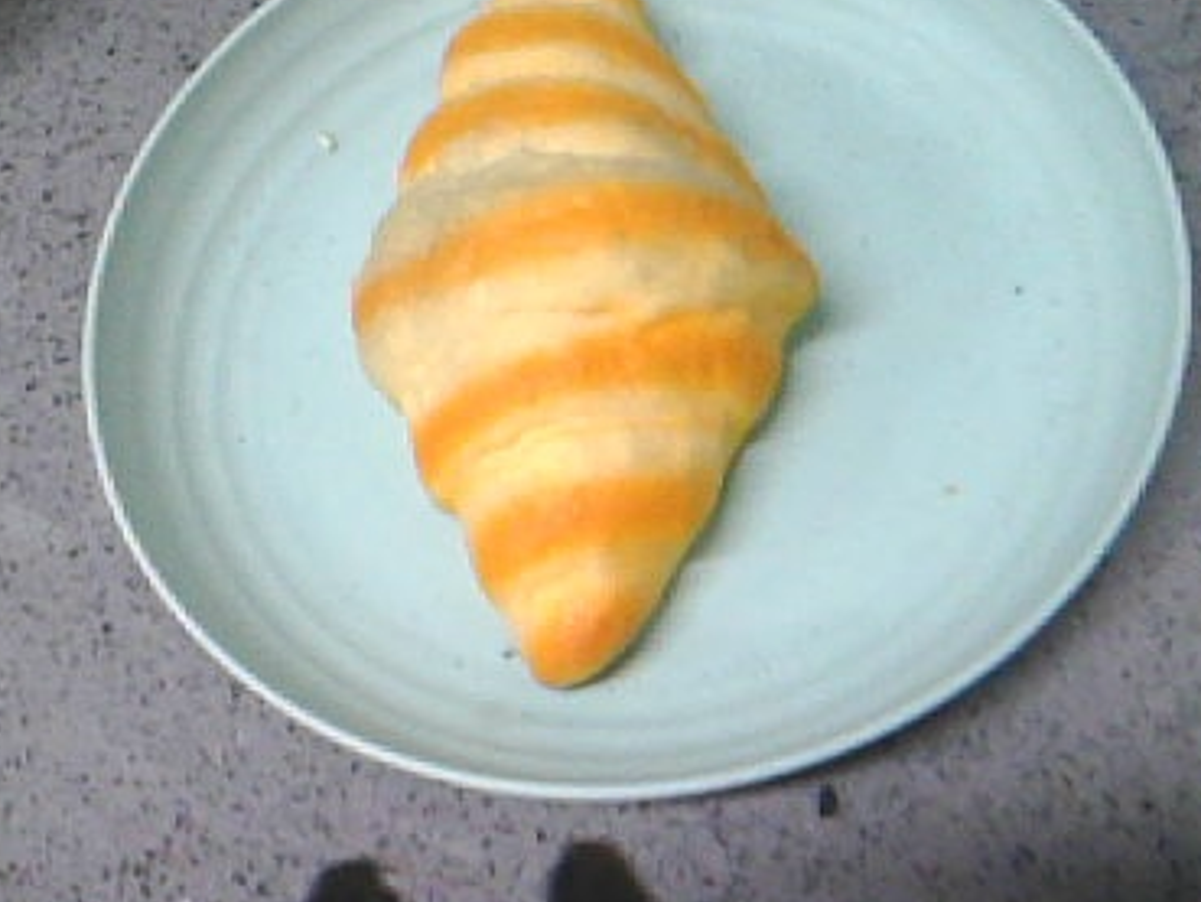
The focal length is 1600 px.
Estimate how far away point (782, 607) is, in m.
0.28
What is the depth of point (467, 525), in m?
0.28
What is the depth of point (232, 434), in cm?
32.0
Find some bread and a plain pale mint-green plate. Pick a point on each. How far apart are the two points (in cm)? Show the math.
Bread: at (580, 294), depth ≈ 27.0 cm
Plain pale mint-green plate: at (948, 460), depth ≈ 29.3 cm
Gap across the image ≈ 7.4 cm
Depth gap = 29.3 − 27.0 = 2.3 cm
Straight-line distance = √(gap across the image² + depth gap²) = √(7.4² + 2.3²) = 7.7 cm
